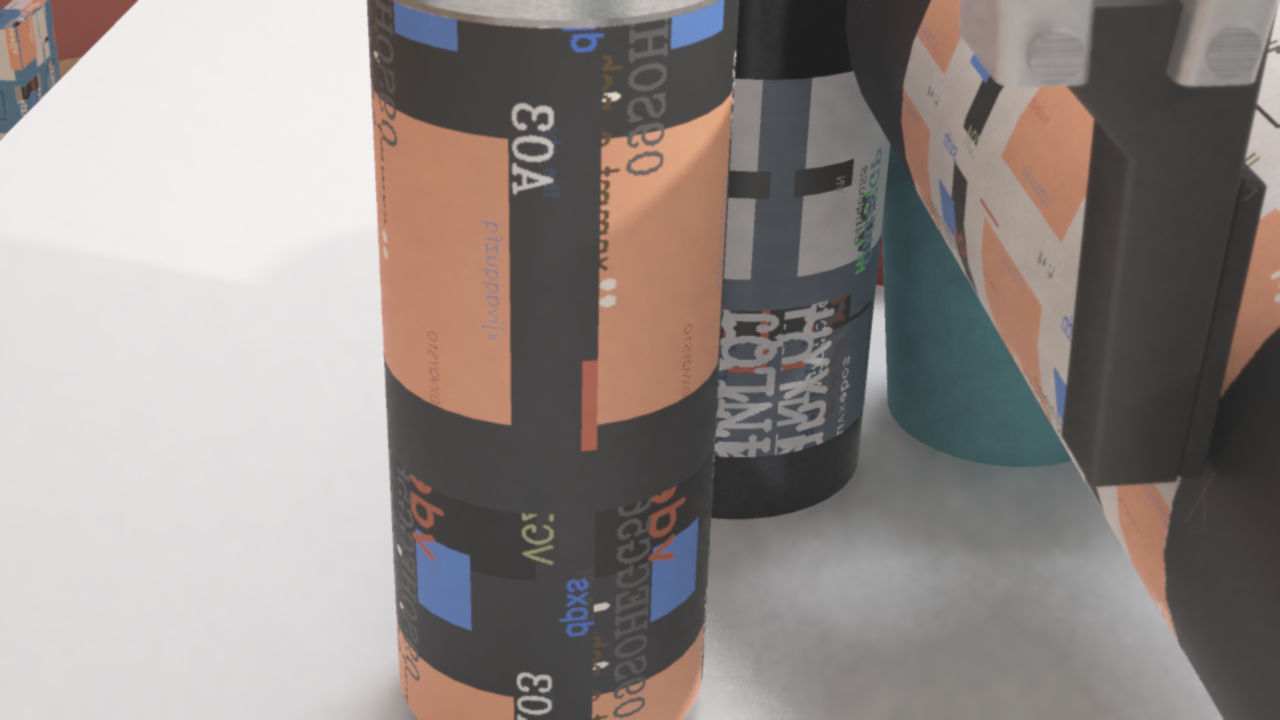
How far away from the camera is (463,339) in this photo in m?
0.254

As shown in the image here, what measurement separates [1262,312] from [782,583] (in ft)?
0.590

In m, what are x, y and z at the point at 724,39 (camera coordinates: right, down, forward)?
(0.012, -0.045, 0.246)

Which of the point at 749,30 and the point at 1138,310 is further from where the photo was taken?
the point at 749,30

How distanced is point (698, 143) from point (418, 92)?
39 mm

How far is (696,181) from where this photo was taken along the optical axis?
0.822 ft

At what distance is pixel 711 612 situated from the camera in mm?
335

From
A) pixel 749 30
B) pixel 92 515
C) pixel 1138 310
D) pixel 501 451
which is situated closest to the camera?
pixel 1138 310

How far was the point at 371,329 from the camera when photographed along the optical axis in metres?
0.433

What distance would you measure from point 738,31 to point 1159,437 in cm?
16.2

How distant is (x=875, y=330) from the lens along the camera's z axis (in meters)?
0.439

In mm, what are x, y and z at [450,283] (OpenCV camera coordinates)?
(-27, -11, 251)

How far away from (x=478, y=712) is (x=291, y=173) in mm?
269

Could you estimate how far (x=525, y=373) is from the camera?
254mm

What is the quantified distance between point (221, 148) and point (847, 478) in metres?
0.249

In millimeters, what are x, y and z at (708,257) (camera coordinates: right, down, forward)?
(10, -15, 260)

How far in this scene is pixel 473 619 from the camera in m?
0.277

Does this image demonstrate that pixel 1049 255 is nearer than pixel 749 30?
Yes

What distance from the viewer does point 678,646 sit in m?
0.290

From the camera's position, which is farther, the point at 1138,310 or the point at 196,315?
the point at 196,315

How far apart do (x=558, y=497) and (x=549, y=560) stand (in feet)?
0.037

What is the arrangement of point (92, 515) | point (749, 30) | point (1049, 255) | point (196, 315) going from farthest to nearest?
point (196, 315)
point (92, 515)
point (749, 30)
point (1049, 255)

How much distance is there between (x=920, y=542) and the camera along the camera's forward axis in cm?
35.7
